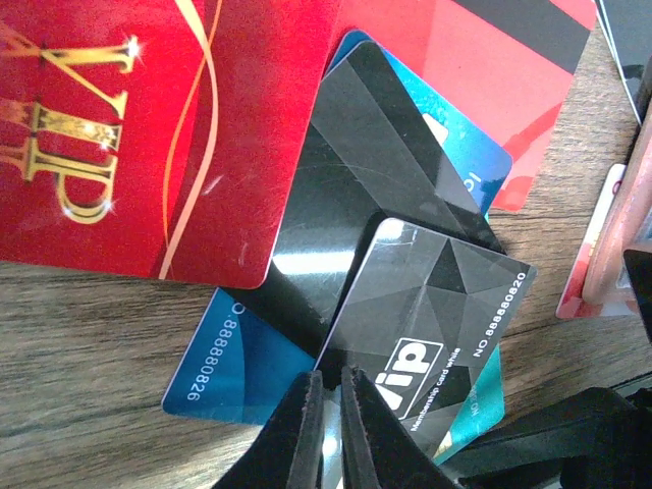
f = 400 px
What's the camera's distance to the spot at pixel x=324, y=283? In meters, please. 0.088m.
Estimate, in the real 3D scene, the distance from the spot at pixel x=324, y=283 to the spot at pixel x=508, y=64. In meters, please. 0.067m.
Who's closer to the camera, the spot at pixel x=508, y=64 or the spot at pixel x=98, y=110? The spot at pixel x=98, y=110.
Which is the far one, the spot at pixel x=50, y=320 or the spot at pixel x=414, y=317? The spot at pixel x=414, y=317.
